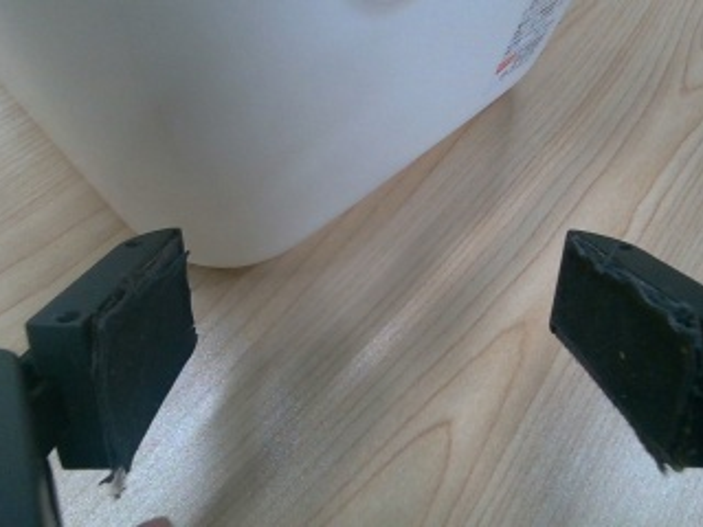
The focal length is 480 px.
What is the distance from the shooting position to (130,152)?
0.100 metres

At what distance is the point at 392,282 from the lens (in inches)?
5.92

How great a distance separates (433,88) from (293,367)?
0.283 feet

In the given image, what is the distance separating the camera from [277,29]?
77mm

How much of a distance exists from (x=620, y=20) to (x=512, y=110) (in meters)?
0.087

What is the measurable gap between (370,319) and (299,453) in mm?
43

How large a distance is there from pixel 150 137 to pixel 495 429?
0.113 meters

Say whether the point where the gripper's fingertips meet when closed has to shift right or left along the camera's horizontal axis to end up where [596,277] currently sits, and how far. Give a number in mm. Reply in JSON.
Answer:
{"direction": "right", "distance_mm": 38}

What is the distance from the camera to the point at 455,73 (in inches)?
5.21

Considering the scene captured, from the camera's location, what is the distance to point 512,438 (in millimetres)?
132

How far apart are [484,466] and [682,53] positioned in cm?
20.6

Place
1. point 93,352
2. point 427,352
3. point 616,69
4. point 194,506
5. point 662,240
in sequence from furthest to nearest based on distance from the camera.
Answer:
point 616,69 > point 662,240 > point 427,352 > point 194,506 > point 93,352

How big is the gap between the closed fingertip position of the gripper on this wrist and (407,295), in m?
0.039

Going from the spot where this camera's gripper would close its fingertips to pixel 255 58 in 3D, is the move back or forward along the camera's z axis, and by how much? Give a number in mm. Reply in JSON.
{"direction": "back", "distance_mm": 32}

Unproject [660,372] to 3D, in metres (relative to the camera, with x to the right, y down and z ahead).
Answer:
(0.048, 0.017, 0.075)

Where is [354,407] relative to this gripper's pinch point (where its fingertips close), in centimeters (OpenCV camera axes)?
(-0.7, 3.8, 2.0)

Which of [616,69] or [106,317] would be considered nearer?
[106,317]

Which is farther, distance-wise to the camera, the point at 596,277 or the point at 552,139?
the point at 552,139

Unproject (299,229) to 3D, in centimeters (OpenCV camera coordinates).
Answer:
(-1.5, -1.0, 13.5)

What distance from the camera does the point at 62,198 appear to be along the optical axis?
0.154 metres

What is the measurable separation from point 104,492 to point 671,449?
122mm

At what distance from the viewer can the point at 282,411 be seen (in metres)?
0.129

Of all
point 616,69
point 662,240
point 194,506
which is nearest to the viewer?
point 194,506

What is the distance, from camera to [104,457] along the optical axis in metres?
0.072

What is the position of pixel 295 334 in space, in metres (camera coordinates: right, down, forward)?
(-0.016, 0.021, 0.139)

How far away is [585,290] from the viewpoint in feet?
0.307
